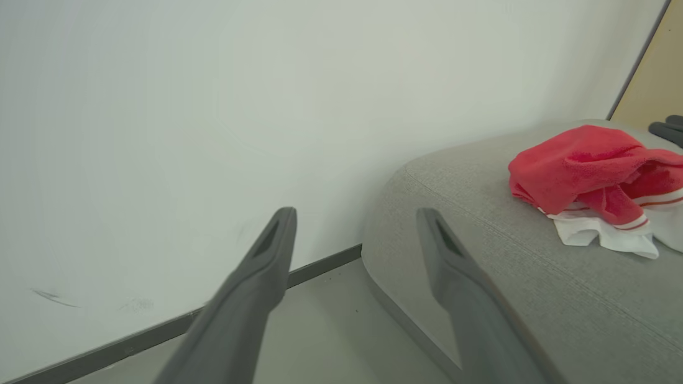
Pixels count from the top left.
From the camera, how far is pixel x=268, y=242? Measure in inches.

4 in

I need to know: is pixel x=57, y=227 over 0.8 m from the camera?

no

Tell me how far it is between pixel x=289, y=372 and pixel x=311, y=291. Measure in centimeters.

17 cm

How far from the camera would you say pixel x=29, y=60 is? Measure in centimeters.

29 cm

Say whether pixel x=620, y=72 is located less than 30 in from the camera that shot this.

no

